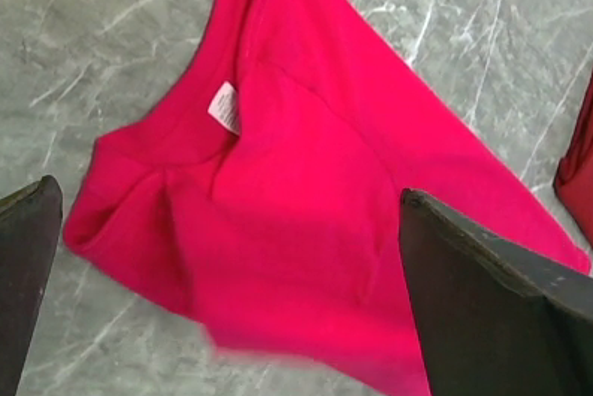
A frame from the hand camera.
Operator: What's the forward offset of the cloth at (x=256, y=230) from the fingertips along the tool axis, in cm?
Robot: 12.4cm
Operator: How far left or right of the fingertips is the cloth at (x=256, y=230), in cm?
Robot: 0.7cm right
